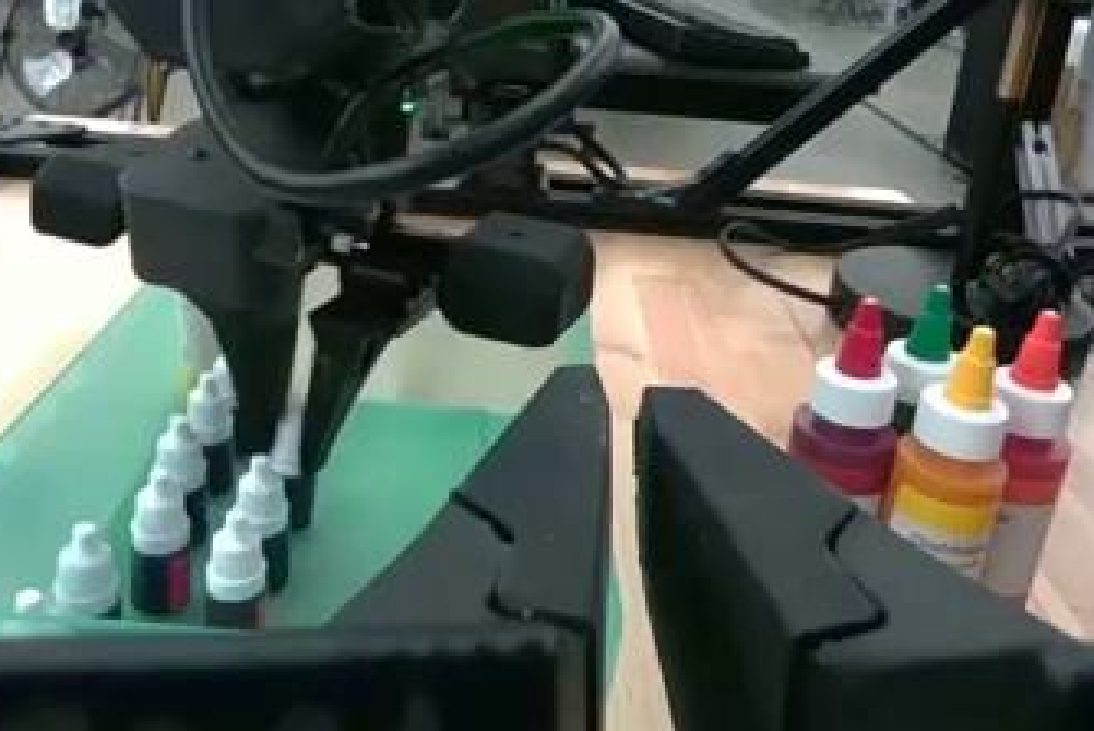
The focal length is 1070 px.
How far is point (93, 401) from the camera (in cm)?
47.0
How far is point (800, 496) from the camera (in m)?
0.08
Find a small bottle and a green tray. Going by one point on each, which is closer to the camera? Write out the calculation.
Small bottle: pixel (944, 473), depth ~ 35.8 cm
Green tray: pixel (57, 473), depth ~ 43.8 cm
Compare the depths: 35.8 < 43.8
Closer: small bottle
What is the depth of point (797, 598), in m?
0.06
